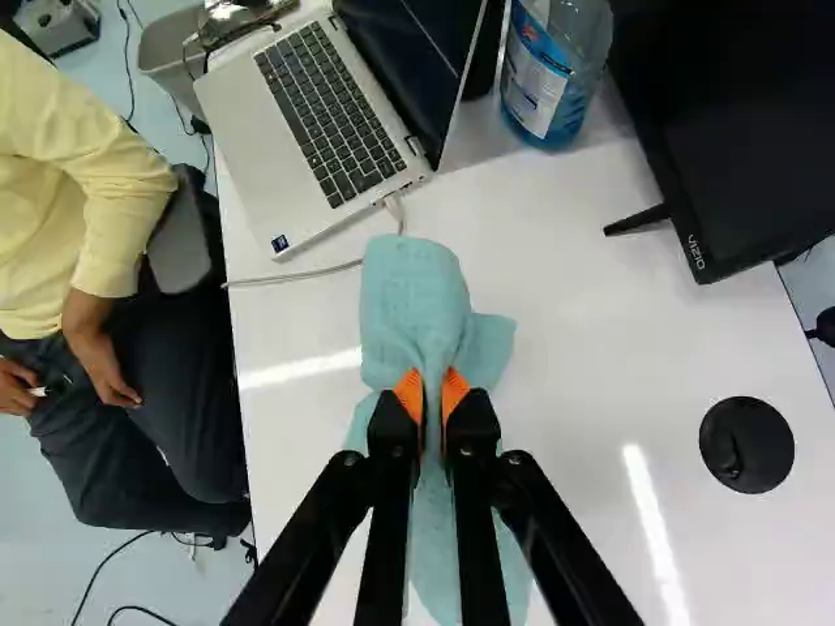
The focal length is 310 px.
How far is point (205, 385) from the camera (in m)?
0.56
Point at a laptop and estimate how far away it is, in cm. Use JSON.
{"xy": [332, 116], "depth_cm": 39.2}
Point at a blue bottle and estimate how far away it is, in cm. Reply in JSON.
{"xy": [557, 38], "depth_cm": 25.8}
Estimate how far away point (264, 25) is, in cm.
43.5
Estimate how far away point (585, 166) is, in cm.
35.9
